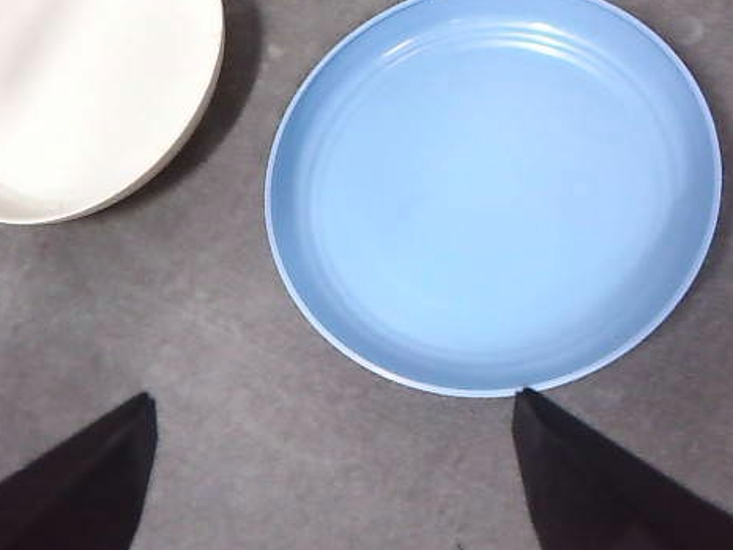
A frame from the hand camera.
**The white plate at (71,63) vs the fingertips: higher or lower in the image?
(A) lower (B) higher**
(B)

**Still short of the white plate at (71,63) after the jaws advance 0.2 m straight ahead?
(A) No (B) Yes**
(B)

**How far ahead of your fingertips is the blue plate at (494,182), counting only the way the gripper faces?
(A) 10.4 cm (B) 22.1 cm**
(B)

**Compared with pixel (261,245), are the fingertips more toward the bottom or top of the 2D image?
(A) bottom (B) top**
(A)

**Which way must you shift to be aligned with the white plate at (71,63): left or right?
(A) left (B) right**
(A)

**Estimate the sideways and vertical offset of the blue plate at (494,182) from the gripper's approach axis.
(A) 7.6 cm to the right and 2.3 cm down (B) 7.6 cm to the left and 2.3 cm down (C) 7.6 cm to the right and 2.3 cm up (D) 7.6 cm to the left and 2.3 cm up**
(A)

